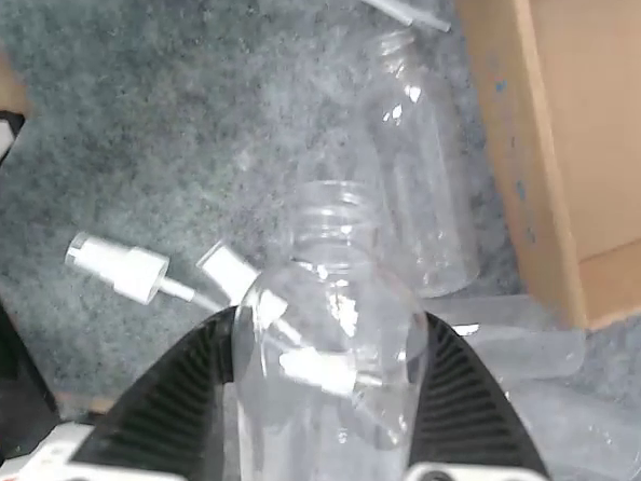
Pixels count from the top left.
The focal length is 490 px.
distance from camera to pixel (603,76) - 24.1 centimetres
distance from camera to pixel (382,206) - 24.6 centimetres
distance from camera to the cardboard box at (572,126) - 24.7 centimetres
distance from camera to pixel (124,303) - 24.7 centimetres
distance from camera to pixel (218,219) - 23.9 centimetres
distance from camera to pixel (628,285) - 22.8 centimetres
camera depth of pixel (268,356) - 12.4 centimetres
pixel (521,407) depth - 29.1 centimetres
